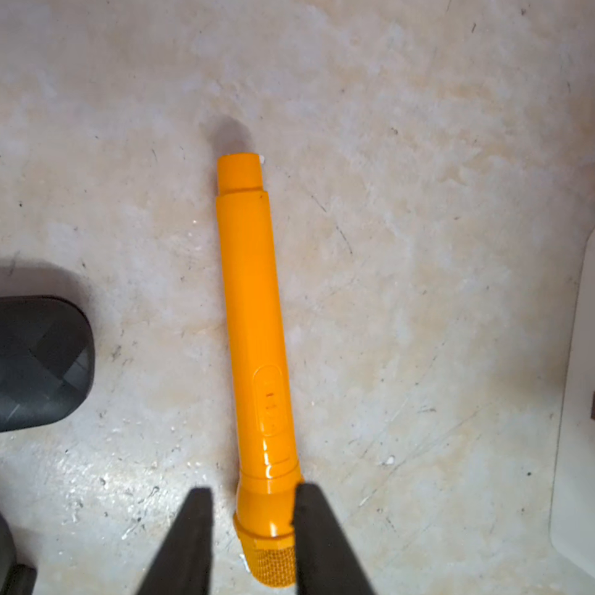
Does the extended centerline of the gripper come within 20 mm of the orange microphone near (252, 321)?
a: Yes
b: No
b: No
how far ahead of the gripper tips is the orange microphone along its axis
a: 133 mm
b: 62 mm
a: 133 mm
